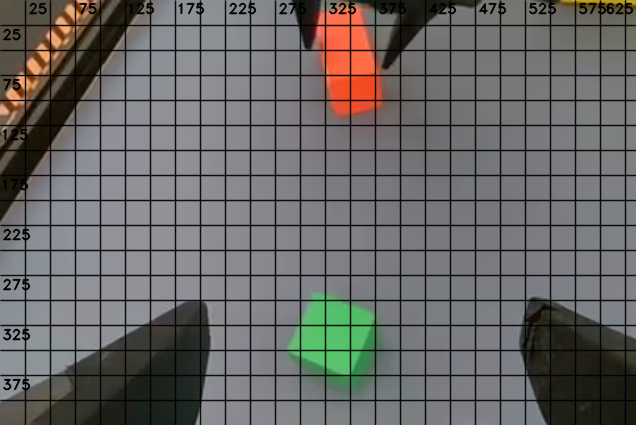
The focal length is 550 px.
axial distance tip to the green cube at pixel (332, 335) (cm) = 10.9
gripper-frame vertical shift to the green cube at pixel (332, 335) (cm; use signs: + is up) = -6.3
